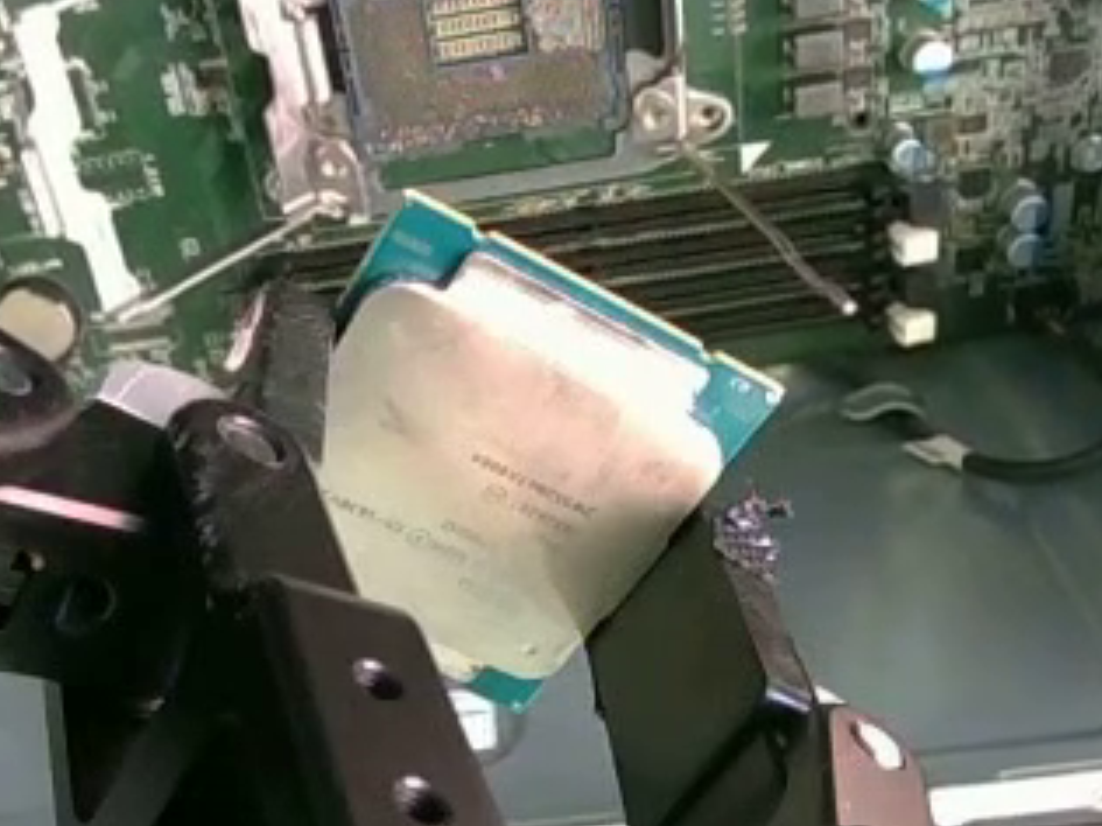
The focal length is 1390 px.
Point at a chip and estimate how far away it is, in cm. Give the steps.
Position in the image: (509, 495)
Endpoints: (331, 361), (655, 555)
Size in the image = √((655 - 331)² + (555 - 361)²) = 378 px
Physical size ≈ 3.9 cm
Distance = focal length × physical size / size in the image = 1390 × 3.9 / 378 = 14.3 cm
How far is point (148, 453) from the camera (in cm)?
11.6
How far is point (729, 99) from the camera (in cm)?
29.6
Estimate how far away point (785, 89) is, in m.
0.29
